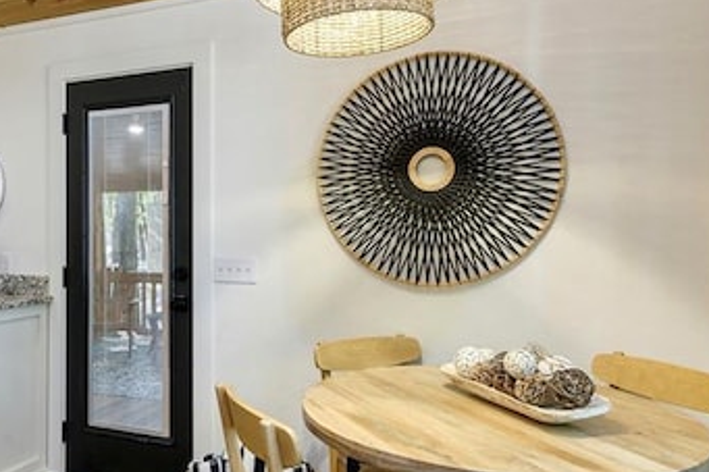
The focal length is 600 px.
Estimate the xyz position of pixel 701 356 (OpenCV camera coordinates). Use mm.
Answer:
(1174, 416, 2327)

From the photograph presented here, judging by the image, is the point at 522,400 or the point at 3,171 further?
the point at 3,171

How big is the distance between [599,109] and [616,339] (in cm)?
84

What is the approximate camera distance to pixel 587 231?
7.86ft

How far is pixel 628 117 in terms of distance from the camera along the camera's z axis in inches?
92.9

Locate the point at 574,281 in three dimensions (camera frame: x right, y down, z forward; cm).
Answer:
(79, 17, 241)

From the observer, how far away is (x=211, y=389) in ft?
8.92

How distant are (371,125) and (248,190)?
2.05 ft

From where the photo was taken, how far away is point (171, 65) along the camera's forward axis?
2.76 metres

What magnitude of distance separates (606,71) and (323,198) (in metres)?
1.15

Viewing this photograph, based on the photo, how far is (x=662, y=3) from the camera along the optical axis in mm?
2338

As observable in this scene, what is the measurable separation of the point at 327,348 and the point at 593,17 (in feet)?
5.14

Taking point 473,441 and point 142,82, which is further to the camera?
point 142,82

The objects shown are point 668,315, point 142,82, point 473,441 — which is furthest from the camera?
point 142,82

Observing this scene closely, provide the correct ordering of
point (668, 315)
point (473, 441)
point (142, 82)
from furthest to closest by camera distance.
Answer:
1. point (142, 82)
2. point (668, 315)
3. point (473, 441)

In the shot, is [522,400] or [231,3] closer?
[522,400]

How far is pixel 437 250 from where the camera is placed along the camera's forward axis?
2.48 metres

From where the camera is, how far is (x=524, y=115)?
2410 mm

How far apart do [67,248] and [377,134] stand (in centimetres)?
168

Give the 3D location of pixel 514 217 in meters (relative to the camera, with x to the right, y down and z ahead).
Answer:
(0.58, -0.07, 2.42)

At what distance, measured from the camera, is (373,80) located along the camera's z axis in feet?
8.29

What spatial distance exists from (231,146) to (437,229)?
993mm

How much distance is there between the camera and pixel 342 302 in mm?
2609
